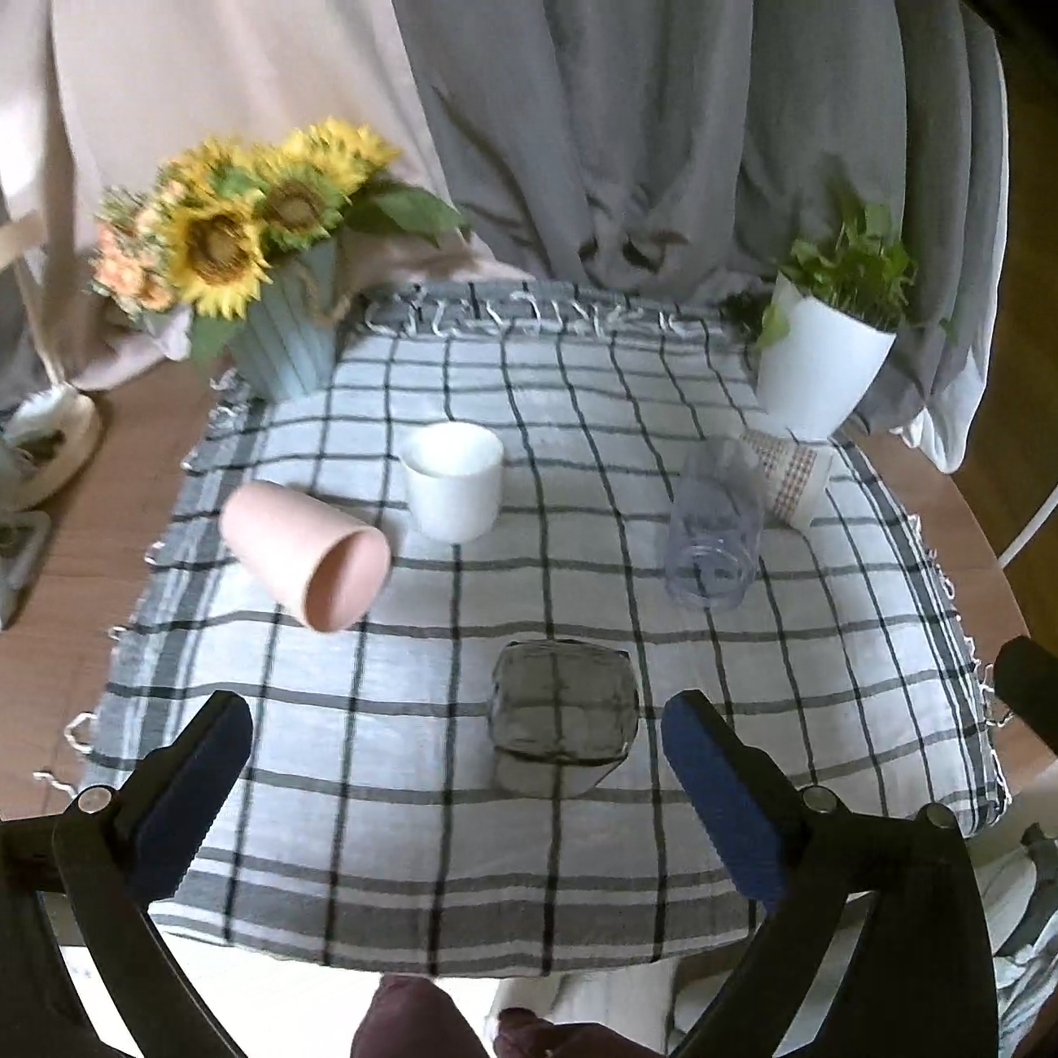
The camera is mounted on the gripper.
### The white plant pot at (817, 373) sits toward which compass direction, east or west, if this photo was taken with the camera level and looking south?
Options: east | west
west

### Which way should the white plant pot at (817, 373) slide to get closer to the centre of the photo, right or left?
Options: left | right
left

